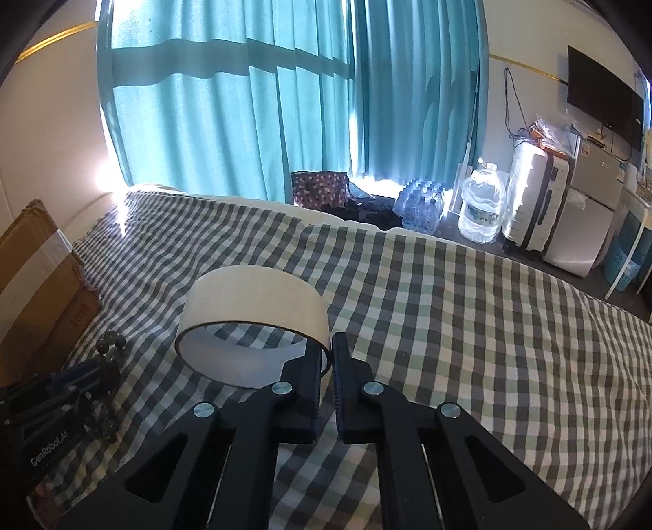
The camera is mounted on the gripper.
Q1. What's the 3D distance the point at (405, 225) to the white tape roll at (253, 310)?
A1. Roughly 1353 millimetres

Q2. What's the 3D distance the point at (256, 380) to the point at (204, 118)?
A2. Roughly 930 millimetres

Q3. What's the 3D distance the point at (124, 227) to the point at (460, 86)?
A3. Roughly 1816 millimetres

